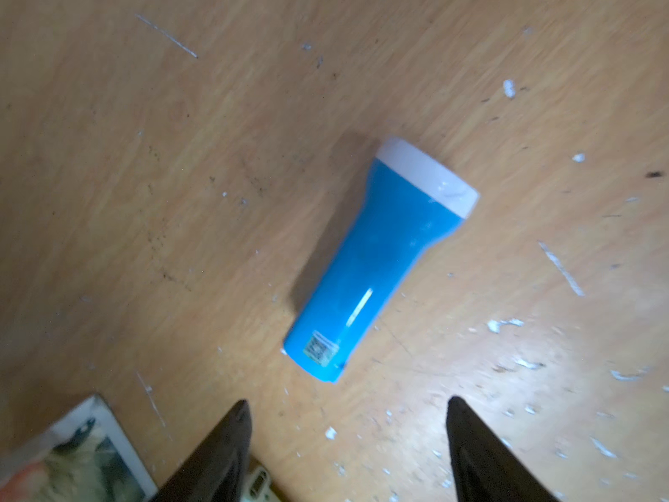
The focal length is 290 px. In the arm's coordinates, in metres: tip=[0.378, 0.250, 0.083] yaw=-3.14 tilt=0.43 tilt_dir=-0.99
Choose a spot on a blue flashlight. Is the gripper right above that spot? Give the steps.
Blue flashlight: at (375, 264)
Where the gripper would land: (378, 334)
Offset right in the image ≈ 0.001 m
Offset up in the image ≈ 0.043 m
Image right, in the arm's axes = (cos(yaw), sin(yaw)) = (cos(-3.14), sin(-3.14)) = (-1.000, -0.002)
Image up, in the arm's axes = (-sin(yaw), cos(yaw)) = (0.002, -1.000)
Move = offset right × image right + offset up × image up = 0.001 × (-1.000, -0.002) + 0.043 × (0.002, -1.000) = (-0.001, -0.043) m
Goal = tip + move = (0.378, 0.250) + (-0.001, -0.043) = (0.377, 0.207) m
Distance to move = √((-0.001)² + (-0.043)²) = 0.043 m
Lined up (within 0.02 m)? 0.043 ≥ 0.02, so no
